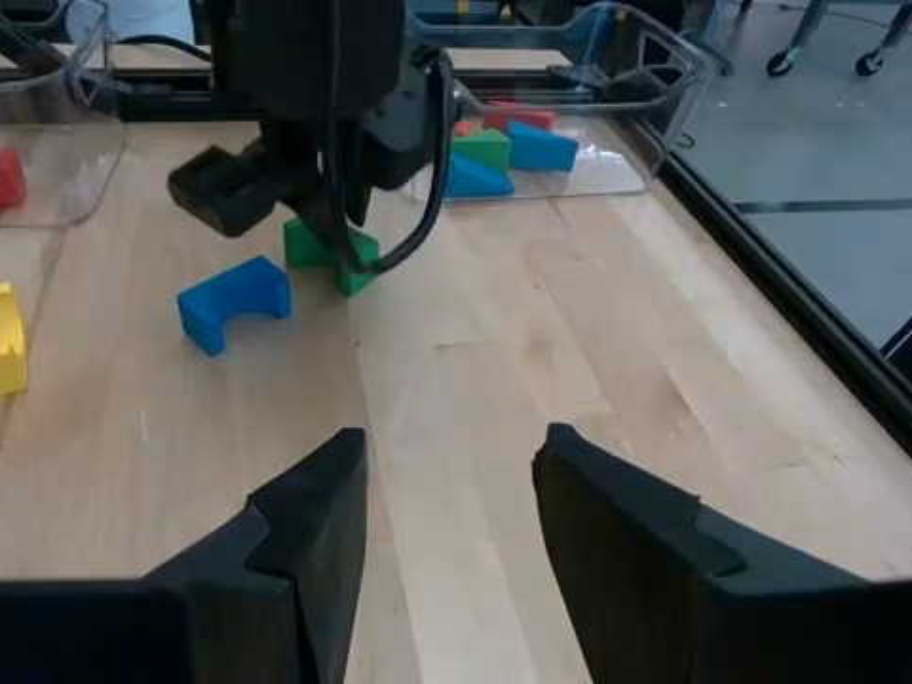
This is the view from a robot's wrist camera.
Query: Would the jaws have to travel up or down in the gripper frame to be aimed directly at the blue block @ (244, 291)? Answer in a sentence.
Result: In the gripper's frame, the vertical direction toward the blue block @ (244, 291) is down.
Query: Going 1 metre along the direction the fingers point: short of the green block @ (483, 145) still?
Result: No.
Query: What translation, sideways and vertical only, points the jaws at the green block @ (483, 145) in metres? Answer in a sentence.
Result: To center the green block @ (483, 145) on the tool axis, the gripper moves 0.059 metres to the right and 0.031 metres up.
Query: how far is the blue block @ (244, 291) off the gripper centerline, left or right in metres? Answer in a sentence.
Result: The left-right offset of the blue block @ (244, 291) with respect to the end effector is 0.104 metres to the left.
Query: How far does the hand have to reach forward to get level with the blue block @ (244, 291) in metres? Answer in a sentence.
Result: The approach-axis offset between the TCP and the blue block @ (244, 291) is 0.264 metres.
